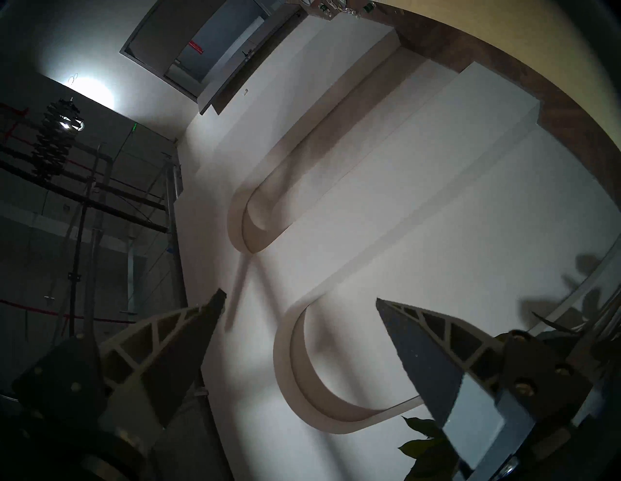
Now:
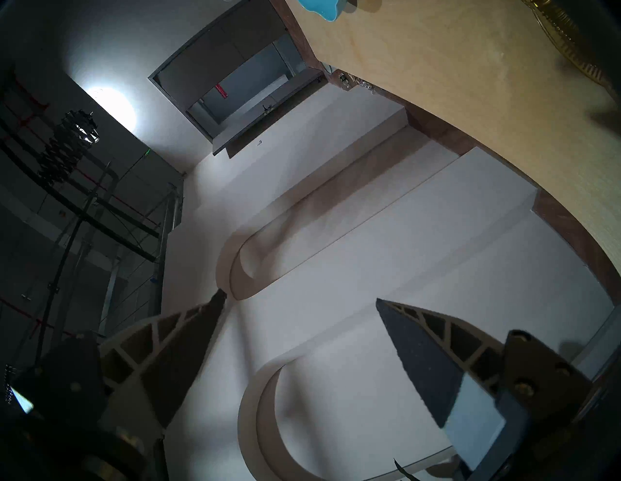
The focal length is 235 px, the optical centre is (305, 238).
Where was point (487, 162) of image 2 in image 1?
[488, 77]
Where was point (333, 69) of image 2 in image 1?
[311, 0]
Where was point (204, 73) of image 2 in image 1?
[175, 32]
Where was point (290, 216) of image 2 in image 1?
[290, 163]
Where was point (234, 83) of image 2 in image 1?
[208, 35]
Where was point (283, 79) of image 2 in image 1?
[259, 20]
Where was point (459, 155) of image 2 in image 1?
[458, 72]
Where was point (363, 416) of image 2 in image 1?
[389, 341]
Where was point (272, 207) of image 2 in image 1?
[270, 156]
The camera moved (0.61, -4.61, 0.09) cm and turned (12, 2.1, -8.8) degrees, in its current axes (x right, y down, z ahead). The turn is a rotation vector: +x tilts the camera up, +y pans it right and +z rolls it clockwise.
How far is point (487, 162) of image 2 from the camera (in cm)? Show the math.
Match in image 1: (488, 77)
Lens distortion: too large to triangulate
Estimated depth ≈ 129.8 cm
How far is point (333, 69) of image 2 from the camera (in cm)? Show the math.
Match in image 1: (311, 0)
Lens distortion: too large to triangulate
Estimated depth ≈ 214.3 cm
